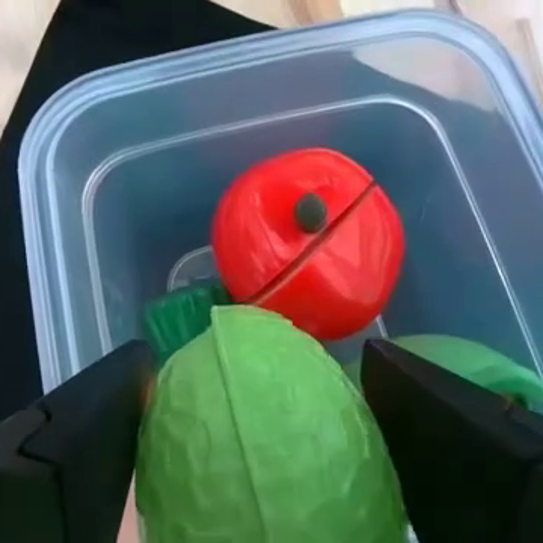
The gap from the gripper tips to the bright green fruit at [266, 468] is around 1.5 inches.
